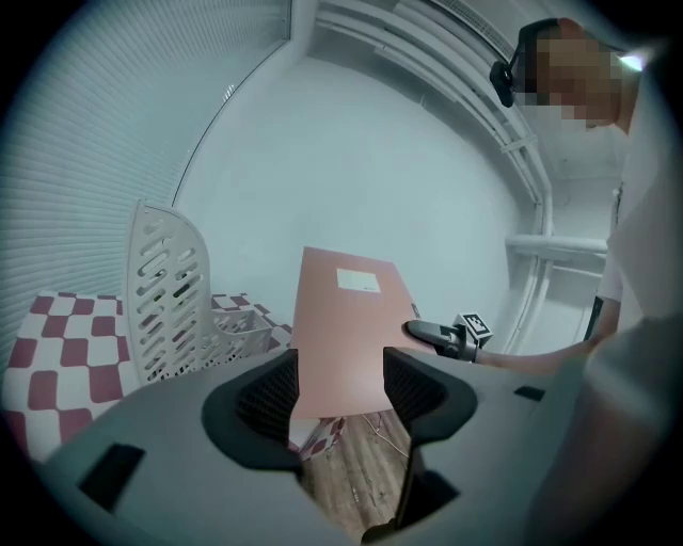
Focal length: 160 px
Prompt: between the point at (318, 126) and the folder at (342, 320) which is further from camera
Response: point at (318, 126)

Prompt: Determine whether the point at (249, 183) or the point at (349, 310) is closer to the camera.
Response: point at (349, 310)

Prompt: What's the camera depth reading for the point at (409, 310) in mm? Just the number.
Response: 288

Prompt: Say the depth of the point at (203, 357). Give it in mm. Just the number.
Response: 195

